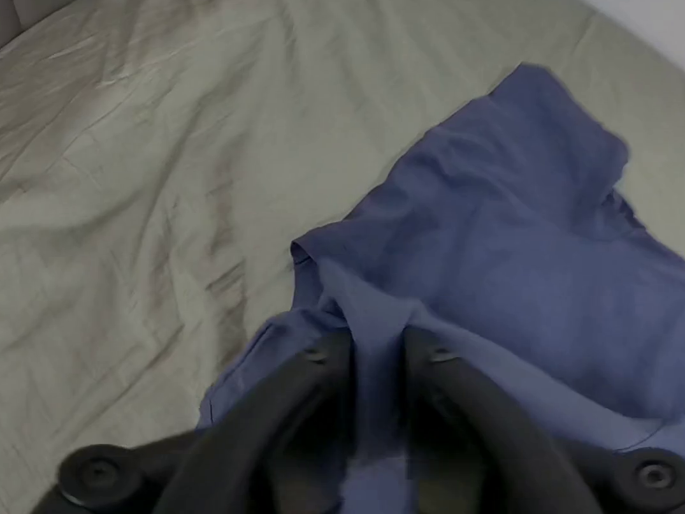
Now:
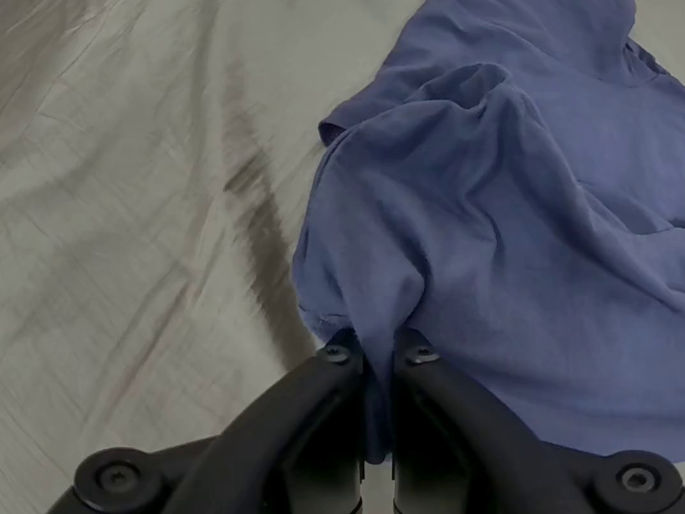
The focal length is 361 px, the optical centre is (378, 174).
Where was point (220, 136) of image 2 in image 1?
[213, 234]
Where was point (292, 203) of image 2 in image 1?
[261, 309]
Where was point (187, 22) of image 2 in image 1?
[207, 111]
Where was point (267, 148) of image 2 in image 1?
[249, 258]
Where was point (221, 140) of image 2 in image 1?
[213, 238]
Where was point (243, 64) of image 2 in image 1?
[246, 170]
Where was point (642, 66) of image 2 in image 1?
[620, 219]
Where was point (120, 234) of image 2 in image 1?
[114, 294]
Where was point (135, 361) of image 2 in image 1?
[106, 400]
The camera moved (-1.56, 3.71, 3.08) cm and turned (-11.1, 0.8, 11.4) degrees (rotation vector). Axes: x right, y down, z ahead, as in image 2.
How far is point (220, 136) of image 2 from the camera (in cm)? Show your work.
Same point in image 1: (213, 234)
Lens distortion: too large to triangulate
Estimated depth ≈ 18.1 cm
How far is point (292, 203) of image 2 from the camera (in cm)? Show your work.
Same point in image 1: (261, 309)
Lens distortion: too large to triangulate
Estimated depth ≈ 17.0 cm
